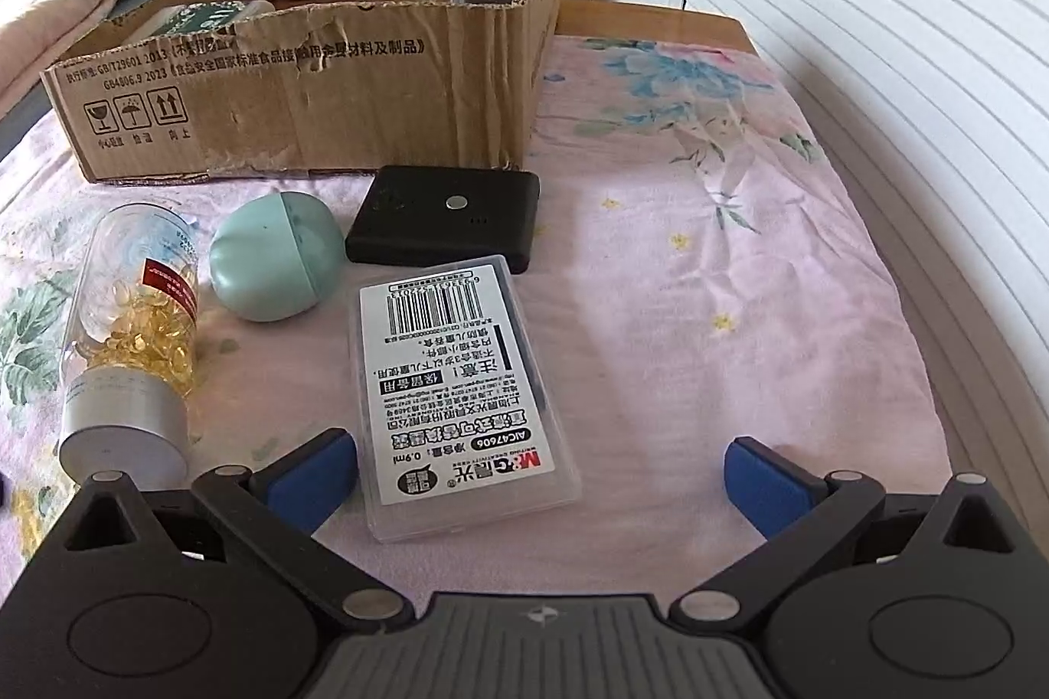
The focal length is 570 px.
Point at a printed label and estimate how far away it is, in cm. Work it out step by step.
Location: (449, 392)
Edges: (368, 398), (524, 368)
Apparent size = √((524 - 368)² + (398 - 368)²) = 159 px
Actual size ≈ 4.7 cm
Distance = focal length × actual size / apparent size = 570 × 4.7 / 159 = 16.8 cm
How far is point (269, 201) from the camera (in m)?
0.19
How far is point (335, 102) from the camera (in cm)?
20.7
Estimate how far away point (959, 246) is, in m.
0.30
